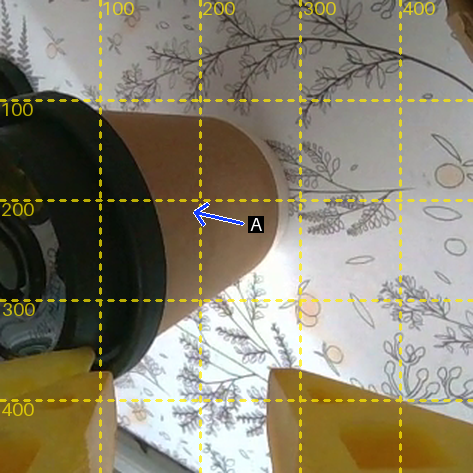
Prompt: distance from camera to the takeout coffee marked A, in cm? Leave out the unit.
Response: 16.4

